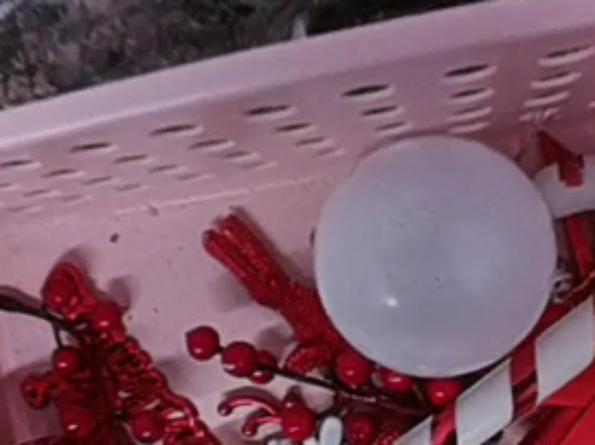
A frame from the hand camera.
Prompt: Which side of the frame should the arm head for if it wants to avoid the white ball near (433,242): left or right?
Options: right | left
Response: left

Prompt: Of the two upright gridlines in a rule-of-thirds overlay, which one, right or left, is more distant from the white ball near (433,242)?
Options: right | left
Response: left

